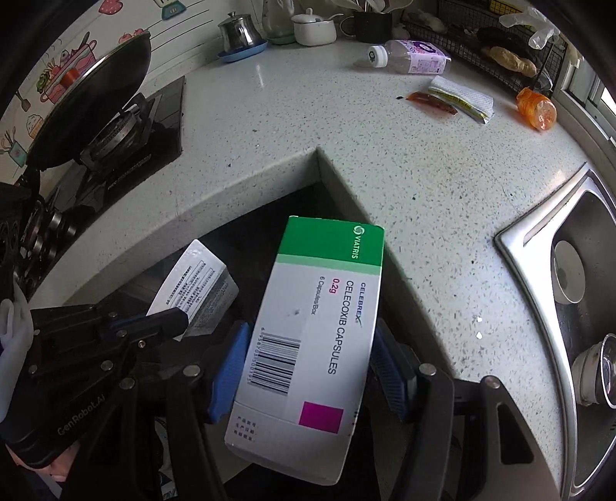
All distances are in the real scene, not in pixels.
The distance separating the spot at (228, 336) and the spot at (373, 111) is roughly 26.0 centimeters.
The spot at (477, 162) appears at a camera distance of 17.8 centimeters.
The spot at (115, 298) lies at roughly 28.5 centimeters from the camera.
A string stretched from the spot at (259, 144) to the spot at (461, 318) would measure 24.1 centimeters.
Seen from the camera, the spot at (272, 352) lies at a depth of 10.6 centimeters.
